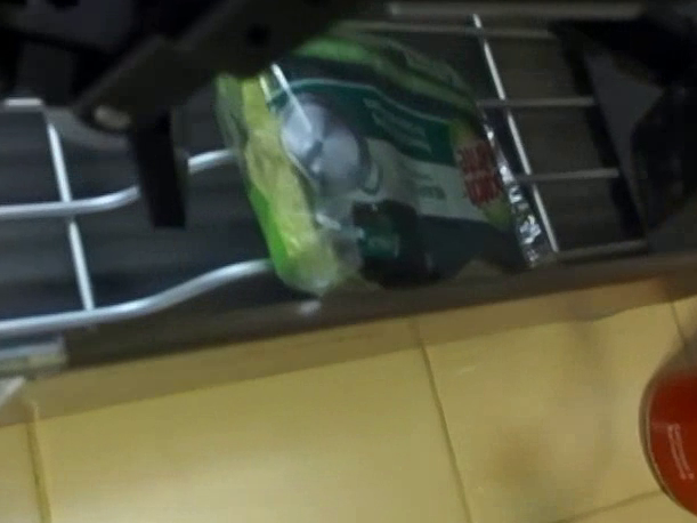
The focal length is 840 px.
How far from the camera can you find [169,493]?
286 mm

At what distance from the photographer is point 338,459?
322 mm

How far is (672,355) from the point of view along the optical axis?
42.5 centimetres

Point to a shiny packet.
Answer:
(385,173)

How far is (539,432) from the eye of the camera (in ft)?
1.222

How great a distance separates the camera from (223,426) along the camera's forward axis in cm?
30.2
